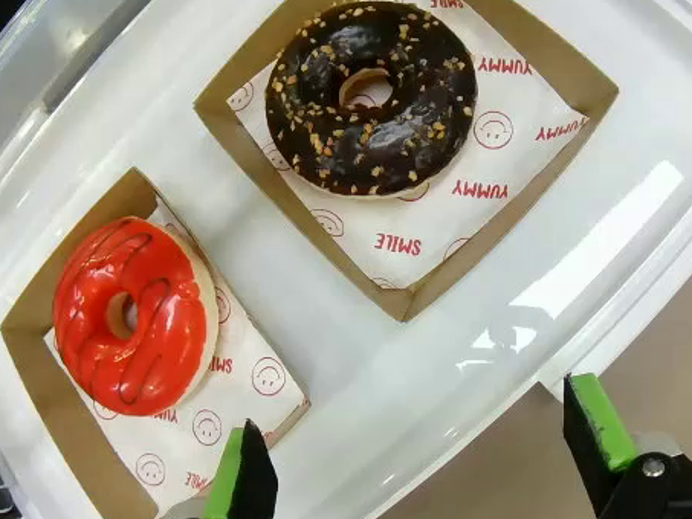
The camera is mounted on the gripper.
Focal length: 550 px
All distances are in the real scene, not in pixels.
Let me check the distance from the point at column 391, row 428 to the point at column 677, row 110. Don't use digits.
twenty centimetres

I'd like to know which is nearer the camera: the point at column 225, row 118 or the point at column 633, row 385.
the point at column 633, row 385

Work out how far the point at column 391, row 428 is from the camera's viewpoint. Don't use digits.
twenty-four centimetres

Could you estimate how far the point at column 628, row 45 is from the camera? Don't use digits.
twenty-three centimetres

